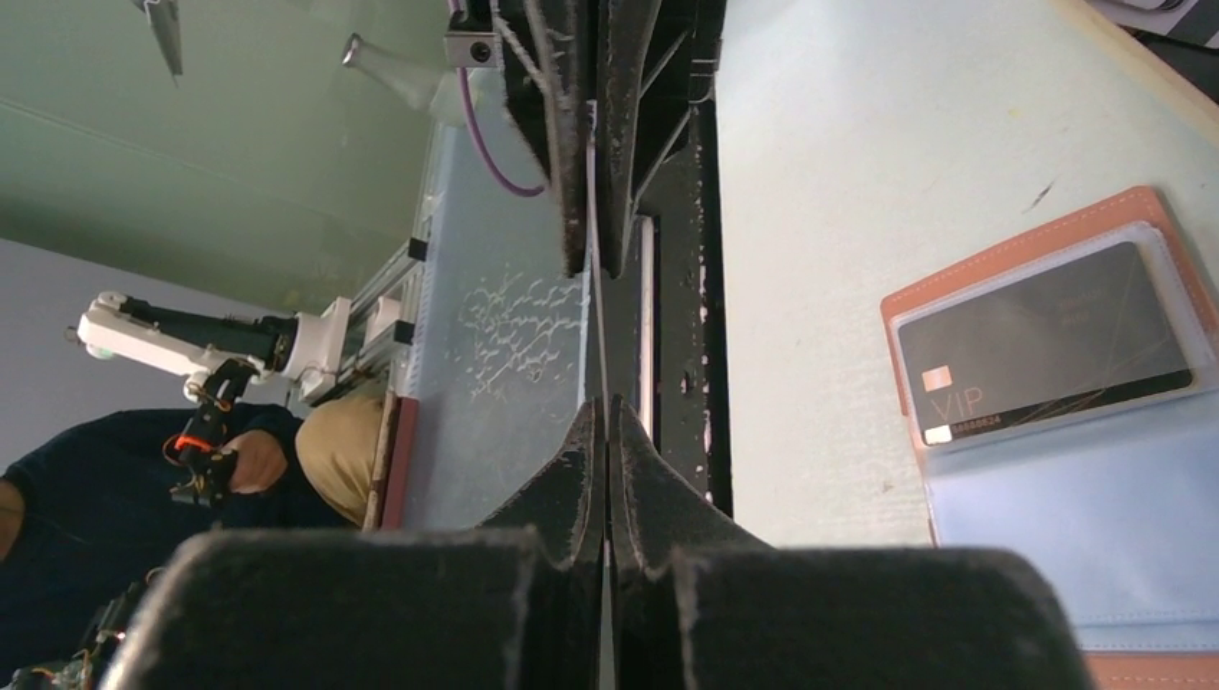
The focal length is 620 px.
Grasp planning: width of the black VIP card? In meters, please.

0.053

